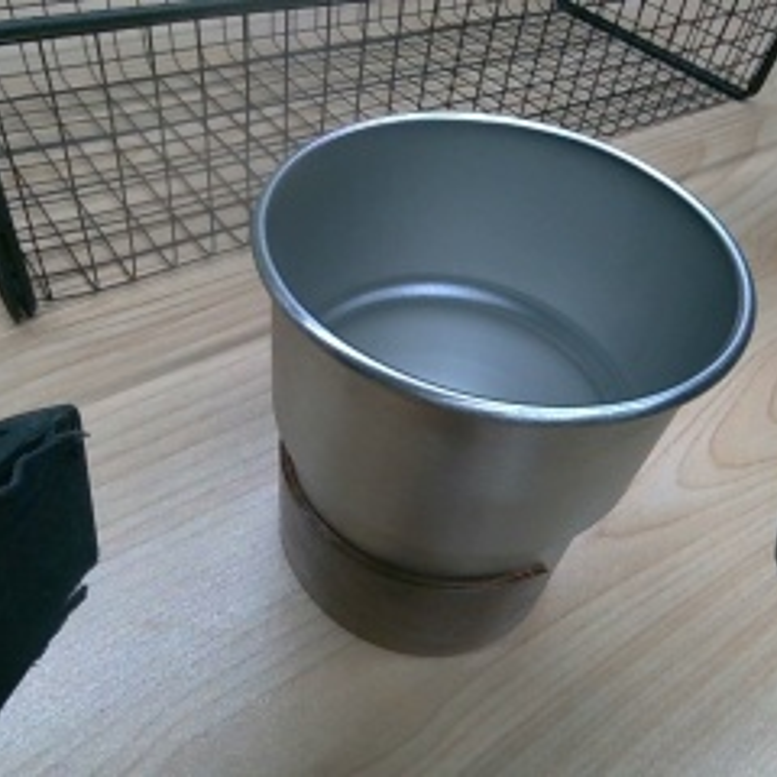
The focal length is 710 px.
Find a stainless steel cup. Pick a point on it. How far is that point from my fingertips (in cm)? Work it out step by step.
Where the fingertips would meet: pixel (422, 435), depth ≈ 11.4 cm
Stainless steel cup: pixel (506, 283), depth ≈ 15.7 cm
Ahead = object depth − fingertip depth = 15.7 − 11.4 = 4.3 cm
Right of the fingertips ≈ 2.2 cm
Down from the fingertips ≈ -3.1 cm
Distance = √(ahead² + right² + down²) = √(4.3² + 2.2² + (-3.1)²) = 5.7 cm
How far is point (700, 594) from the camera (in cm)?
16.9
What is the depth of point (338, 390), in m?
0.096
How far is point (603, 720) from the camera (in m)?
0.146
